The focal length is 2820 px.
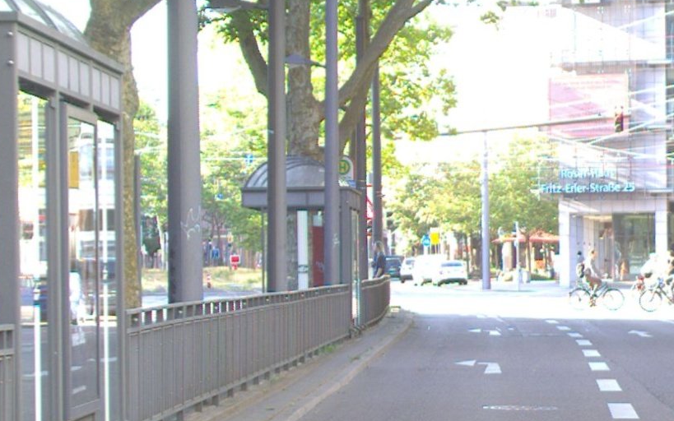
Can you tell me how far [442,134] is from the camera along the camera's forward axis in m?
76.1

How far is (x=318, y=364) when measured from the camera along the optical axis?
35.8m

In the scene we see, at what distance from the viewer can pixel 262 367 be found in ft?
91.2

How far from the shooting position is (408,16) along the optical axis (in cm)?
6665

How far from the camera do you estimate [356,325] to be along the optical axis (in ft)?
142

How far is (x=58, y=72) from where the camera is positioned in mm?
15954

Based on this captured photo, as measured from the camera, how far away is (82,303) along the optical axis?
1655 centimetres

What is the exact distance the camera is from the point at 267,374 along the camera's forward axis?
2807 cm
